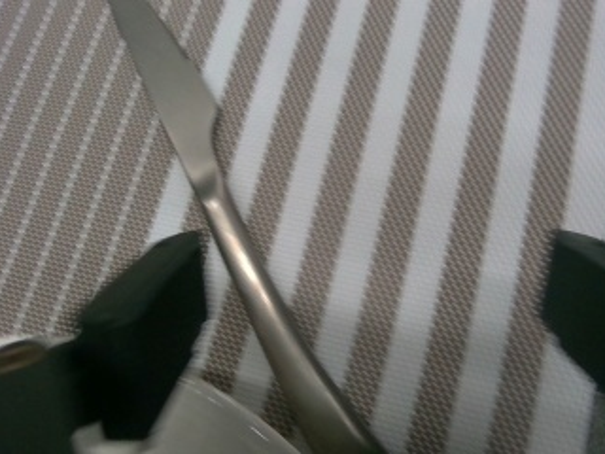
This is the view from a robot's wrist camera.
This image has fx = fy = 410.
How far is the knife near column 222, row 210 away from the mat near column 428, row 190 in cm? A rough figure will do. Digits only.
7
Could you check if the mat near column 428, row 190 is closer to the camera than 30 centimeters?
Yes.
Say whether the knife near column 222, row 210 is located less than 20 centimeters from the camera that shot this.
Yes.
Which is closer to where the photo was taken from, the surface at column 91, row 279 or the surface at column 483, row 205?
surface at column 483, row 205
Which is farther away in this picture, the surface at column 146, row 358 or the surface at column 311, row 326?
surface at column 311, row 326
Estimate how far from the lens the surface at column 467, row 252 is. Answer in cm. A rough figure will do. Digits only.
13
